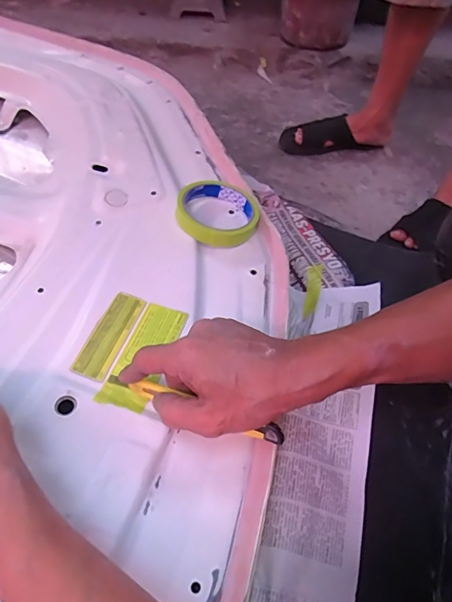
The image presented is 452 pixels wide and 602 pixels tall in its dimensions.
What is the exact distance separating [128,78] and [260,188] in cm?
31.4

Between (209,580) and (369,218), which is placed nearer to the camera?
(209,580)

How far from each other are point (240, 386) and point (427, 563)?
25.4cm

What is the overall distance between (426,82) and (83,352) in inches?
54.27

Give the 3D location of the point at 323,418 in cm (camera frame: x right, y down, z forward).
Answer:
(8.9, 10.7, 39.6)

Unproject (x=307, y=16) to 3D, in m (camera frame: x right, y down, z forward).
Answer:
(0.245, -0.854, 1.304)

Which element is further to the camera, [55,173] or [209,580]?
[55,173]

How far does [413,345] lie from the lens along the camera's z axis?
28.6cm

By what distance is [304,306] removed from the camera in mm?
486

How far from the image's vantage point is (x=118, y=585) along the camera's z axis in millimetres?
224

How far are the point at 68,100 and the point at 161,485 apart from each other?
2.008 ft

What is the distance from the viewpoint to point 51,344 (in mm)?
383

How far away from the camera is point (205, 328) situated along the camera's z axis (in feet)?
1.03

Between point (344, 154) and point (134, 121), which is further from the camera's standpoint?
point (344, 154)

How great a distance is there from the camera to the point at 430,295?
0.30 m

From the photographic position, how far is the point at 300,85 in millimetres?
1304

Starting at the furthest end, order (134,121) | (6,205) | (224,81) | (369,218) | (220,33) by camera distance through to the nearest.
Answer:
(220,33), (224,81), (369,218), (134,121), (6,205)

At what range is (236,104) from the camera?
4.000 ft

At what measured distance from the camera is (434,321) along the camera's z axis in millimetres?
287

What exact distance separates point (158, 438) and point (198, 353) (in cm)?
9.0

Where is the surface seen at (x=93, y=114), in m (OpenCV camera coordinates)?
(-0.196, -0.277, 0.643)

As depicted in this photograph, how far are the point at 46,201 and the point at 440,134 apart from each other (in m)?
1.07

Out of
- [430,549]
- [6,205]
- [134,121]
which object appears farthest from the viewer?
[134,121]
